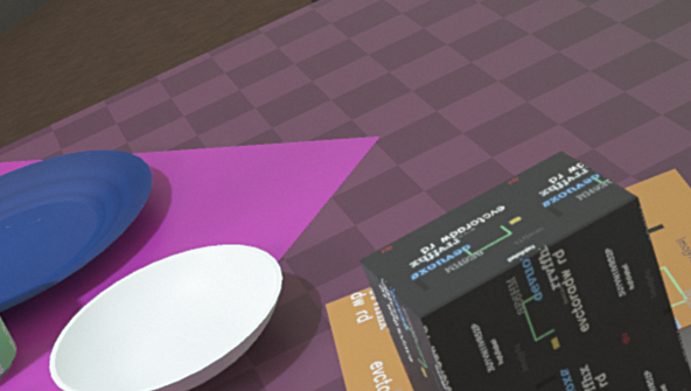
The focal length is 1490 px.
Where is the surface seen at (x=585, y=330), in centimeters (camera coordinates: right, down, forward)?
(9.5, 5.4, 58.8)

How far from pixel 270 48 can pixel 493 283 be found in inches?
30.12

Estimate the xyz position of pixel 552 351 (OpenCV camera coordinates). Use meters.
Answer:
(0.082, 0.062, 0.585)

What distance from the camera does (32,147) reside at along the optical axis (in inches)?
51.04

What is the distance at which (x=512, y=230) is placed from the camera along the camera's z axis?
58.7 centimetres

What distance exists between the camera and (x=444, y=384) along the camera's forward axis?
576mm

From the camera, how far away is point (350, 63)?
1209 mm

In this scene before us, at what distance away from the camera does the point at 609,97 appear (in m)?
1.001

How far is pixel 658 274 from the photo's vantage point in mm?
593

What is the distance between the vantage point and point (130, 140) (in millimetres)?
1232

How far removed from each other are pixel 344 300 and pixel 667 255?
18.1cm

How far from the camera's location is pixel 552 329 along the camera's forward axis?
0.582 meters

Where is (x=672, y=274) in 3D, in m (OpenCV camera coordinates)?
(0.163, 0.039, 0.737)

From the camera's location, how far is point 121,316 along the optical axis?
945 mm

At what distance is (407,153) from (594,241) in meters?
0.465
